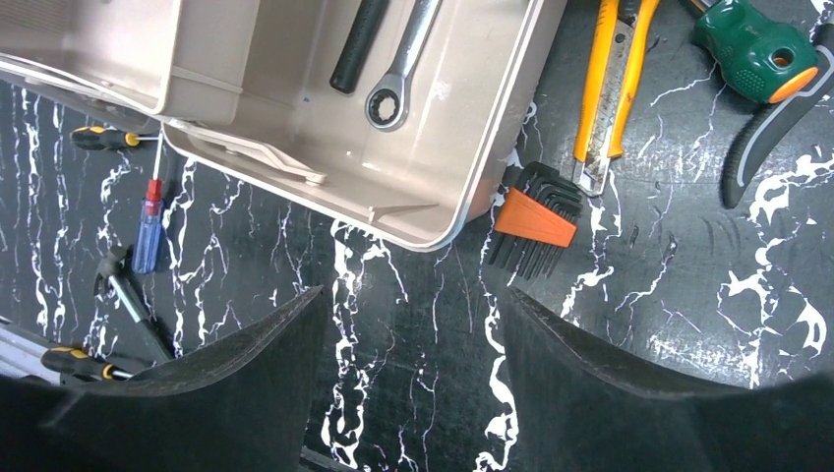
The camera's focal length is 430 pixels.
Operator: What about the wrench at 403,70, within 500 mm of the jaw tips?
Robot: Yes
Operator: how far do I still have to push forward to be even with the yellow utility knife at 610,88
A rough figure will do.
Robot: 150 mm
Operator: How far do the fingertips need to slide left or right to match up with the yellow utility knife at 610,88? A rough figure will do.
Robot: Right: 126 mm
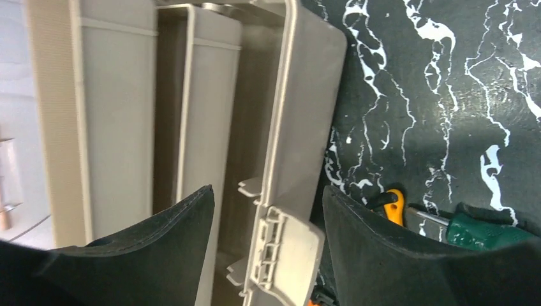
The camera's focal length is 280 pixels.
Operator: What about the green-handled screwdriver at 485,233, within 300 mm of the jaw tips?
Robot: Yes
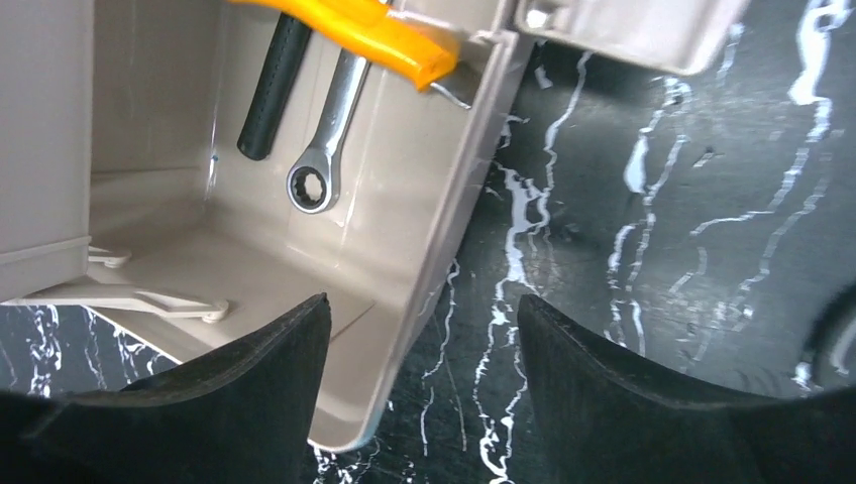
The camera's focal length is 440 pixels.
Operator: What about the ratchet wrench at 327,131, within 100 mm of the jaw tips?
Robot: No
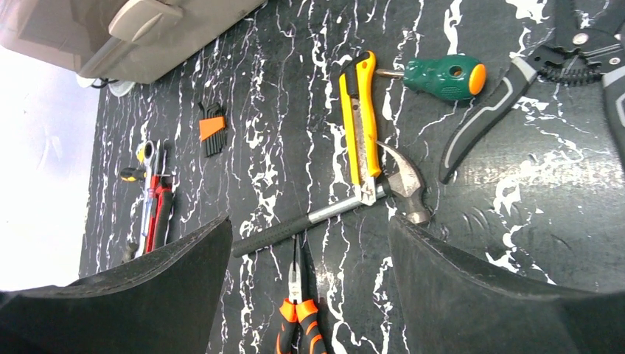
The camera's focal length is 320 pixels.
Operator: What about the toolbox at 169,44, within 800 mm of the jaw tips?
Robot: Yes
